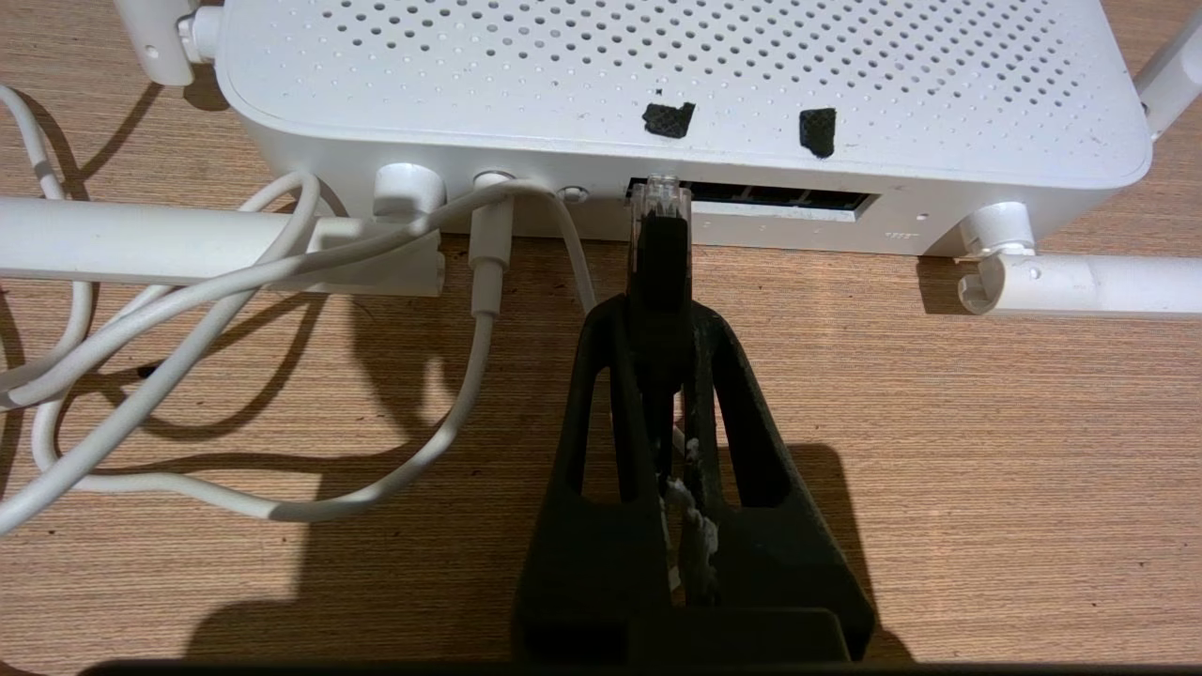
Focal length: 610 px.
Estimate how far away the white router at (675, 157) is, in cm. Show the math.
True size ~ 18.1 cm
Endpoints: (265, 157), (1151, 157)
Size in the image = 1151 - 265 = 886 px
Depth = focal length * true size / size in the image = 610 * 18.1 / 886 = 12.5 cm
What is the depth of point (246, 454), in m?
0.12
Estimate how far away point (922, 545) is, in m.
0.13
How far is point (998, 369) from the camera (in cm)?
15.2
